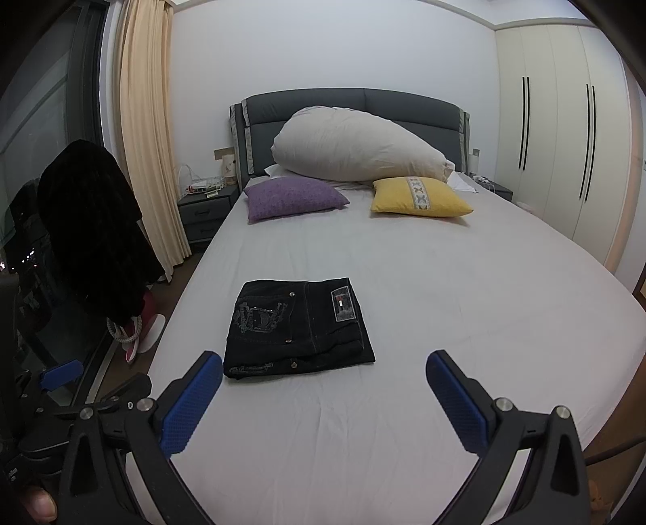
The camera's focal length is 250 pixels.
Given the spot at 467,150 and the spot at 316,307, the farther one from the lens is the spot at 467,150.
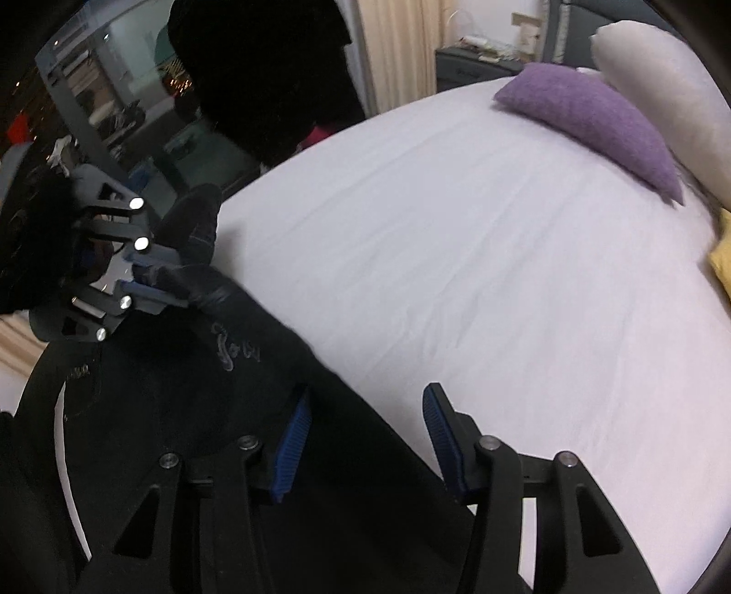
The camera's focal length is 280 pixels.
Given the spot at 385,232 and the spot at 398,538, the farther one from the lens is the spot at 385,232.
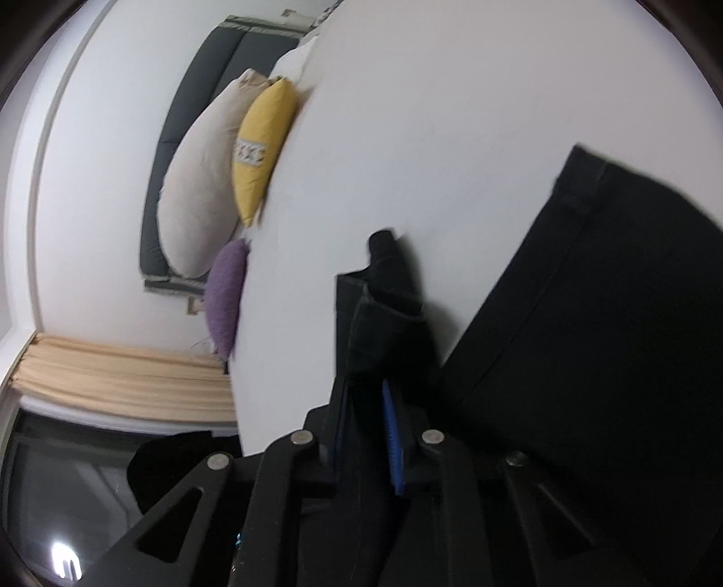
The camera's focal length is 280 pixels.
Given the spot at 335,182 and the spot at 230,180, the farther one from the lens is the spot at 230,180.
